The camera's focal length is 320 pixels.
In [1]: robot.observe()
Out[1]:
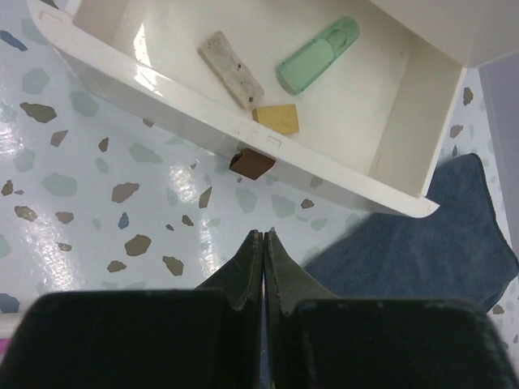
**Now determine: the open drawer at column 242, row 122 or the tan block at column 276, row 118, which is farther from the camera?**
The tan block

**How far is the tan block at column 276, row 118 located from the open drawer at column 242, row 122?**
Approximately 7.9 centimeters

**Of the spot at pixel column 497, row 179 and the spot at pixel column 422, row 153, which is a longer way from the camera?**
The spot at pixel column 497, row 179

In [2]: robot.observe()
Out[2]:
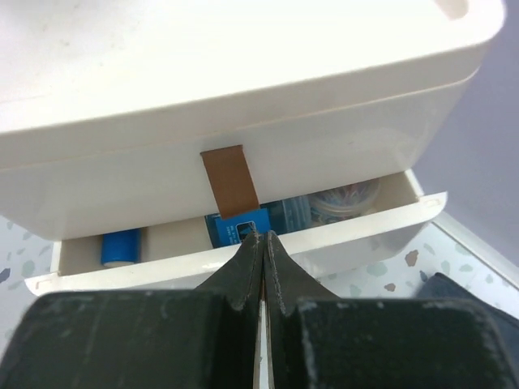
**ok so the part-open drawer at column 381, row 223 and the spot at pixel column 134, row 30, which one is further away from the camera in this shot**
The part-open drawer at column 381, row 223

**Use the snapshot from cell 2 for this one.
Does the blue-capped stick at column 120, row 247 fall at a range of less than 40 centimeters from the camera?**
Yes

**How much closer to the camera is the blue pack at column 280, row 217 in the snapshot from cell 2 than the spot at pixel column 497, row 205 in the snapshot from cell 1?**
12.1 centimeters

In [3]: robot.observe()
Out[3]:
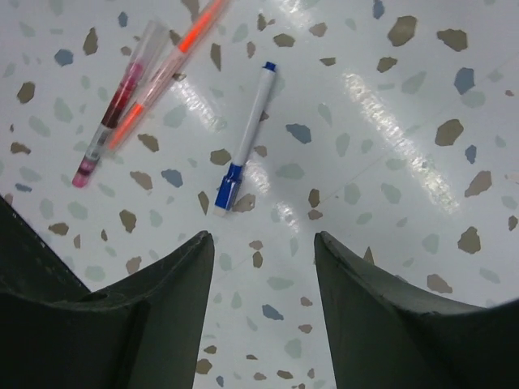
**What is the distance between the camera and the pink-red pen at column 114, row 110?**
Approximately 23.3 centimeters

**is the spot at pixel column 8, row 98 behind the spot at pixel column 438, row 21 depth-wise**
Yes

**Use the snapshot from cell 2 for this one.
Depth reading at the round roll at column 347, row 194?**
Approximately 24.3 centimeters

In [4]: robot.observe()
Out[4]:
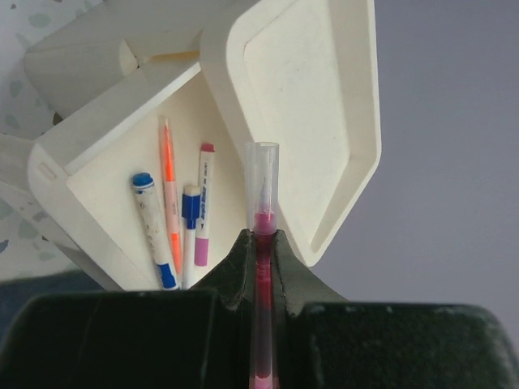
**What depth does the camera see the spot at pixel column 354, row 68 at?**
Approximately 34.3 centimeters

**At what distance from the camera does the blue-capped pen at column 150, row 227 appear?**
Approximately 25.9 centimeters

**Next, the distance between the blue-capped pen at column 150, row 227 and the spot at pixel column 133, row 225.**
Approximately 1.3 centimeters

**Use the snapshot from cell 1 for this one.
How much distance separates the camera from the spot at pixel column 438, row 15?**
Approximately 19.6 centimeters

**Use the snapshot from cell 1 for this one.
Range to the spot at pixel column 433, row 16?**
Approximately 19.8 centimeters

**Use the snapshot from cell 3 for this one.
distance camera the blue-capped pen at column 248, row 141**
Approximately 22.6 centimeters

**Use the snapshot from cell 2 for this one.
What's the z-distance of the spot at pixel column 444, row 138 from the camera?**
Approximately 33.4 centimeters

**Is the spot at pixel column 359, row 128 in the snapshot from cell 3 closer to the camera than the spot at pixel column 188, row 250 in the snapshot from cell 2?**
Yes

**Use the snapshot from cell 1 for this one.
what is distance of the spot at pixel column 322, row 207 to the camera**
Approximately 28.7 centimeters

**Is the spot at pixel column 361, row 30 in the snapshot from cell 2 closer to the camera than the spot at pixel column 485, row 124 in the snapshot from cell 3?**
Yes

